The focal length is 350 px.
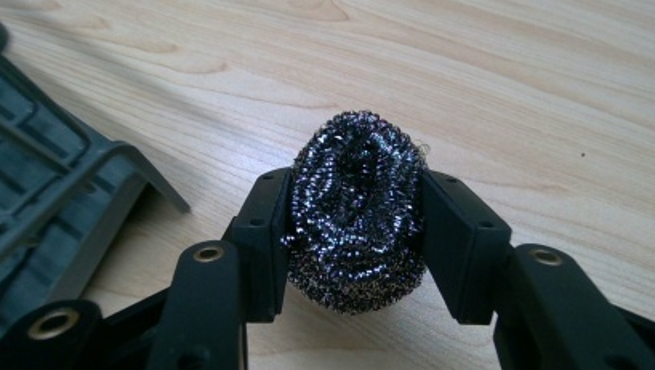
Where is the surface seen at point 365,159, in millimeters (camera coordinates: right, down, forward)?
(11, -7, 100)

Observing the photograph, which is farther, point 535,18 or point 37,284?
point 535,18

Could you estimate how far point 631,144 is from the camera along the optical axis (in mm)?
167

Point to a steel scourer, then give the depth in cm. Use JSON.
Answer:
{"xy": [356, 210], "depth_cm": 9.4}

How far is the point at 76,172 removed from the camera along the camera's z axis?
9.2 cm

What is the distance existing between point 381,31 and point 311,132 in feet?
0.257

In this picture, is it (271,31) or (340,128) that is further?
(271,31)

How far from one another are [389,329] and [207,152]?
0.112m

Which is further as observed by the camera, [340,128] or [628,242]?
[628,242]

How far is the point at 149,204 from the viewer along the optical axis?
15.4cm

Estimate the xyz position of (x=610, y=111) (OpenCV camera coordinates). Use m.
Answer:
(0.144, -0.037, 0.175)

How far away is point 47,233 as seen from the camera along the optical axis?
115 mm

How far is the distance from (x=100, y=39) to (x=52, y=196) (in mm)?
150

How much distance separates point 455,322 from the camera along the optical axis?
133 millimetres

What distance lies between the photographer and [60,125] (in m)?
0.121

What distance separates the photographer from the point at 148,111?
0.176 metres

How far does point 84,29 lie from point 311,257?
207 mm

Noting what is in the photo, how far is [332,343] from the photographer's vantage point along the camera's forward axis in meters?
0.130
